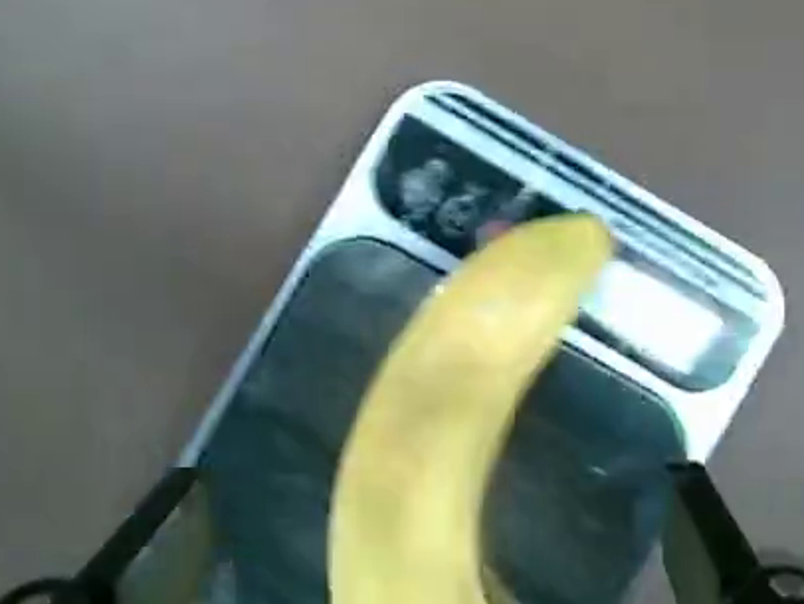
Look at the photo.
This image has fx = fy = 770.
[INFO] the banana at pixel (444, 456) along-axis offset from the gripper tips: 5.5 cm.
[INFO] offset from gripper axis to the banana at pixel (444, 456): 0.3 cm left and 2.3 cm down.
